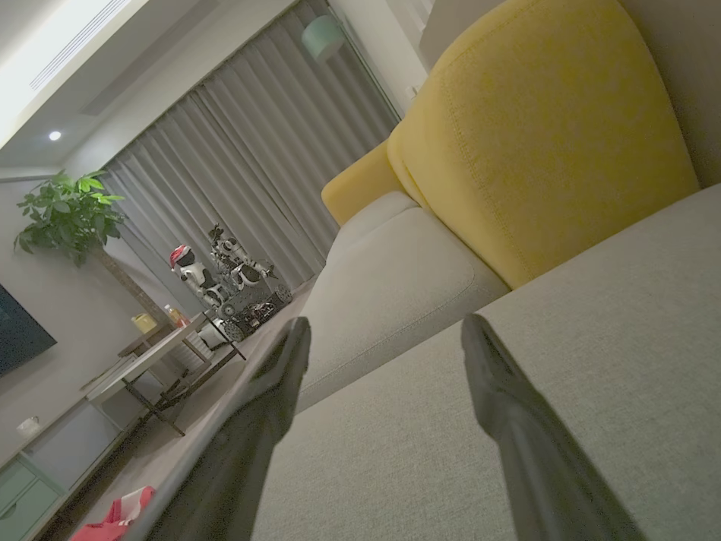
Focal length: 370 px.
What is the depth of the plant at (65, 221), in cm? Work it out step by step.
True span ≈ 77.1 cm
Edges: (25, 251), (106, 191)
Apparent span = √((106 − 25)² + (251 − 191)²) = 101 px
Distance = focal length × true span / apparent span = 370 × 77.1 / 101 = 282.4 cm
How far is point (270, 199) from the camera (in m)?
3.735
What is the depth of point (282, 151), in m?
3.601
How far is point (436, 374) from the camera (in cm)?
39.8
